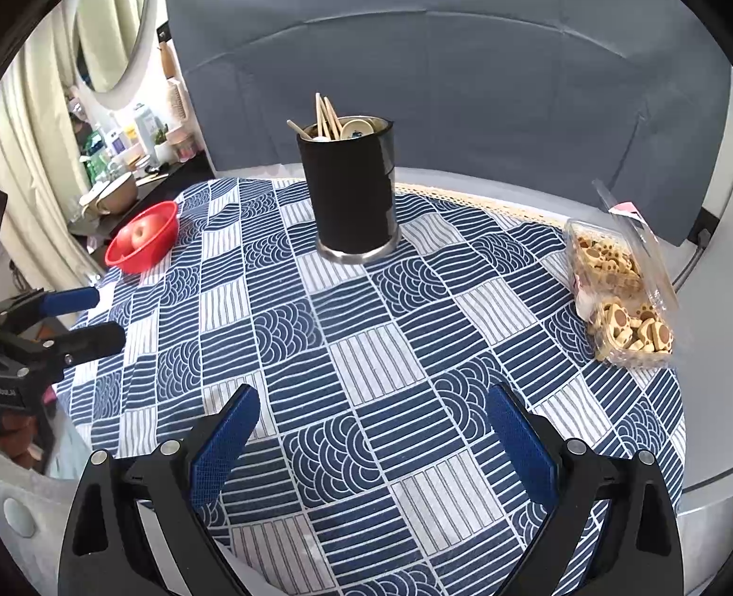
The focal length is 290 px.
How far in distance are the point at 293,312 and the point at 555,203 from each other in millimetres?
482

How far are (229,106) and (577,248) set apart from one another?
713mm

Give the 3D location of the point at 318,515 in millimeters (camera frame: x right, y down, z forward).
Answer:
(-39, 175, 185)

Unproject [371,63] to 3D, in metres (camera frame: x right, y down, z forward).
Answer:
(0.007, -0.386, 0.365)

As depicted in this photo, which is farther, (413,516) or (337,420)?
(337,420)

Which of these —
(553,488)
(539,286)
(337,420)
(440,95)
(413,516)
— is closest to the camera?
(553,488)

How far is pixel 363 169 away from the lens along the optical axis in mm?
275

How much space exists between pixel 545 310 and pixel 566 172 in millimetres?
289

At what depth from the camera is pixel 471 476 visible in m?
0.19

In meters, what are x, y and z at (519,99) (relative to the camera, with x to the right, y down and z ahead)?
(0.235, -0.311, 0.328)

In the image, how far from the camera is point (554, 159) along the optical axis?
377 millimetres

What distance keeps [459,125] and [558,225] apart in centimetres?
23.1

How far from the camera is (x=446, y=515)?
0.18 meters

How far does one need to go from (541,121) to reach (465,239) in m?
0.25

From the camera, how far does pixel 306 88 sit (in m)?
0.43

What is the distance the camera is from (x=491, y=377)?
25.0cm

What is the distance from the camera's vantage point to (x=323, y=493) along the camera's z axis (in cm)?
19.8

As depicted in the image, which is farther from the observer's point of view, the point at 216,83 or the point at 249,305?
the point at 216,83

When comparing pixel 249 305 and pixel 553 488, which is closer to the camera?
pixel 553 488

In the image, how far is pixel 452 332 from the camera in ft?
0.94

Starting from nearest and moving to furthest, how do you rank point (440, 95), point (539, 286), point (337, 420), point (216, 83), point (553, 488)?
point (553, 488)
point (337, 420)
point (539, 286)
point (440, 95)
point (216, 83)

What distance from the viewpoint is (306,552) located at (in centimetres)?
16.3

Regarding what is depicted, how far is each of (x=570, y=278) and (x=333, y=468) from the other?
34.2cm
